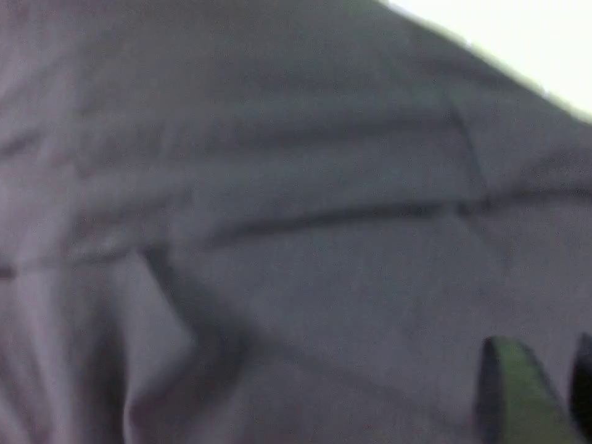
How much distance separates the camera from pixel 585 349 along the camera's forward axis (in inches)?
4.45

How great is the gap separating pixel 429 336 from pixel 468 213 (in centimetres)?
6.2

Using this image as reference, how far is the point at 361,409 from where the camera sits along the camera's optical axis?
264 mm

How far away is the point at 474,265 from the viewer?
0.861 feet

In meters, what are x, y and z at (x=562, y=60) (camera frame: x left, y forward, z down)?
(-0.145, 0.299, -0.089)

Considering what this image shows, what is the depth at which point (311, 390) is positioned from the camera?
0.881 ft

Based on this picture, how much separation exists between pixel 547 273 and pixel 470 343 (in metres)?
0.050

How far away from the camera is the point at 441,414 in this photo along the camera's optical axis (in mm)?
258

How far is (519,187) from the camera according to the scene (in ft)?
0.864

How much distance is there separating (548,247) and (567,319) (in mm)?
35

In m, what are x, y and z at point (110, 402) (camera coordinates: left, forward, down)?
(0.101, 0.312, 0.099)

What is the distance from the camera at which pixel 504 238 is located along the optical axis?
0.265m

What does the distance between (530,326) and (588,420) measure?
0.516ft

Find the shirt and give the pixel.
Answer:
(309, 216)

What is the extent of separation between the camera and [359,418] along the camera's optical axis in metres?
0.264
